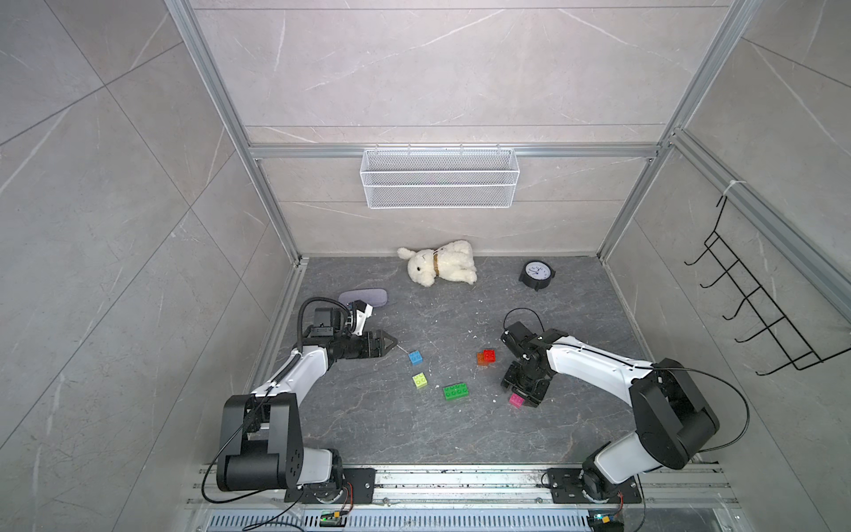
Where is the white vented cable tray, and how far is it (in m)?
(223, 520), 0.717 m
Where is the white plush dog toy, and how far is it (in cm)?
(453, 259), 107.7 cm
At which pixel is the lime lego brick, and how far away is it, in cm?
(420, 380), 90.1 cm
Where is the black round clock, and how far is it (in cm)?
(536, 275), 113.2 cm
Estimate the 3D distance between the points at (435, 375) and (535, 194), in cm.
66.1
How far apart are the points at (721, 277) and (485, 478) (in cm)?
73.1
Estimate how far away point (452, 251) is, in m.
1.100
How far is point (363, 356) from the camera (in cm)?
79.3
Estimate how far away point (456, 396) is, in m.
0.881
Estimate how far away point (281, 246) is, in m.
1.190
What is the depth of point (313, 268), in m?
1.201
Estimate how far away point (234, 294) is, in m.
0.906
